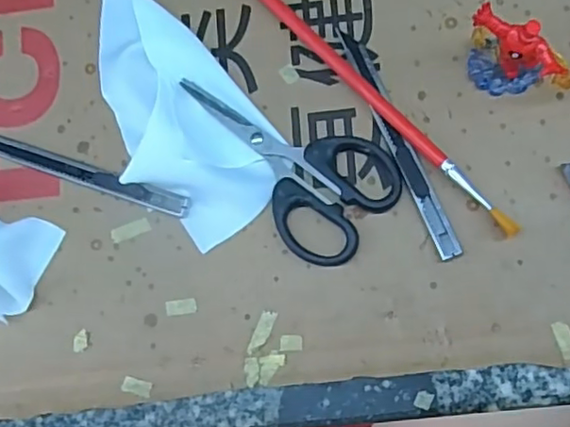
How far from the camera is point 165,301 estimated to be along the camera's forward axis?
32.3 centimetres

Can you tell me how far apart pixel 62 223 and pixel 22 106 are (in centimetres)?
7.4

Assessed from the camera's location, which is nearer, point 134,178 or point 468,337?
point 468,337

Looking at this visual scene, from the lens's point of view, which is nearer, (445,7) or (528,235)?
(528,235)

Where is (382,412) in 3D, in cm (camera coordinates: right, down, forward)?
(5.0, 10.2, 30.1)

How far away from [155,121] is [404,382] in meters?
0.184

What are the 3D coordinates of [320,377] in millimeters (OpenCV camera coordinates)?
(18, 83, 303)

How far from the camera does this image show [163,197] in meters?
0.329

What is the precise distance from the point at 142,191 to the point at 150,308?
6.1 centimetres

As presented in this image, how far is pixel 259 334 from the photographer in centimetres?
31.1

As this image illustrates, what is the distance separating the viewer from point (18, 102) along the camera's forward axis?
0.363 meters

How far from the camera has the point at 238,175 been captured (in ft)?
1.072

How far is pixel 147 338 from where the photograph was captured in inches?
12.63

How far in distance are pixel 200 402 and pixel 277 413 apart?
41 millimetres

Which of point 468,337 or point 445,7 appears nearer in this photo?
point 468,337

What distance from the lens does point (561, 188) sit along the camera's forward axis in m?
0.301

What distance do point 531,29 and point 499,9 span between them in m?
0.062

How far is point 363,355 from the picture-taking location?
30.0 cm

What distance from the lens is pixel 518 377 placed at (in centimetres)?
29.4

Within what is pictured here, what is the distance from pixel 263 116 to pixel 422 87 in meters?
0.085

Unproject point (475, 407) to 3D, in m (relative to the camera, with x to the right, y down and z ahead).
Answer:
(0.096, 0.098, 0.296)
